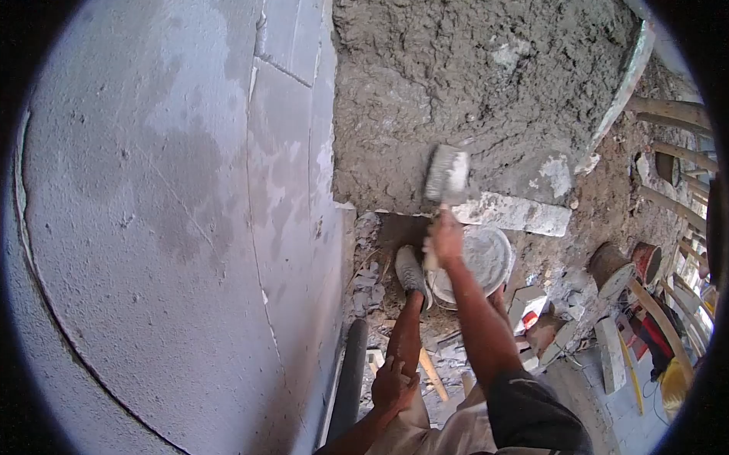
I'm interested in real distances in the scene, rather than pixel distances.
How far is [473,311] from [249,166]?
401mm

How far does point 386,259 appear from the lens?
93.5 cm

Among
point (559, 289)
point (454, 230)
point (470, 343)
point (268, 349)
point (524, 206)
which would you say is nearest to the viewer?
point (268, 349)

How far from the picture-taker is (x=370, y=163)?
55.1cm

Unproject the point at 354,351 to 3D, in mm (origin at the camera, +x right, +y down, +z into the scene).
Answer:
(-38, 483, 825)

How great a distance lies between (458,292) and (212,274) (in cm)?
40.4

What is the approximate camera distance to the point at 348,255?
0.91m

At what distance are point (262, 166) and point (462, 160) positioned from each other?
44.4cm

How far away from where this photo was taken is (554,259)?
2.646 ft

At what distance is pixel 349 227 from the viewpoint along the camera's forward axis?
0.87m

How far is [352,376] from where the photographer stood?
714 millimetres

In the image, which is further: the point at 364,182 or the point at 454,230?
the point at 364,182

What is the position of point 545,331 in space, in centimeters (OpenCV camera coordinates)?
(86.9, 49.3, 79.4)

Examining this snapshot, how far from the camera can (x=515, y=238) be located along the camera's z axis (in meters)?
0.81

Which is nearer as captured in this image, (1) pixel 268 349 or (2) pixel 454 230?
(1) pixel 268 349

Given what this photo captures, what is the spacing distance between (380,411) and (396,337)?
27.5 cm

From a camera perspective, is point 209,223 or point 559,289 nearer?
point 209,223

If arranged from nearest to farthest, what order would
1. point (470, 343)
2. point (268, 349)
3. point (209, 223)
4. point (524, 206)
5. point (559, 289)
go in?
point (209, 223), point (268, 349), point (470, 343), point (524, 206), point (559, 289)

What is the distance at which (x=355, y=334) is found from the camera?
0.92m

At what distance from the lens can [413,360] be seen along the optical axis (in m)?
0.60

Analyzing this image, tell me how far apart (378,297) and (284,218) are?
76.3 centimetres

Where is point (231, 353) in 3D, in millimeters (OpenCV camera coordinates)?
(-126, 118, 173)

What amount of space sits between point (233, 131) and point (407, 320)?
0.71 metres
